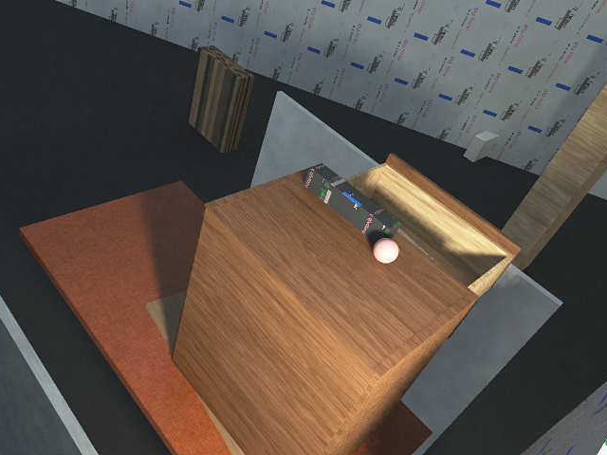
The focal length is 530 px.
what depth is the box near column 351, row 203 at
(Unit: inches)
37.6 inches
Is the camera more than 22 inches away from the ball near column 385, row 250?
yes
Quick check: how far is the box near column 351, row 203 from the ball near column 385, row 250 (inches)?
4.6 inches
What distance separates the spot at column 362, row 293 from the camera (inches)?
33.2 inches
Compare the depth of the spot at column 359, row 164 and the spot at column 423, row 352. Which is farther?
the spot at column 359, row 164
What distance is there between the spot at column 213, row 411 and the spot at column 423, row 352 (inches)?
18.9 inches
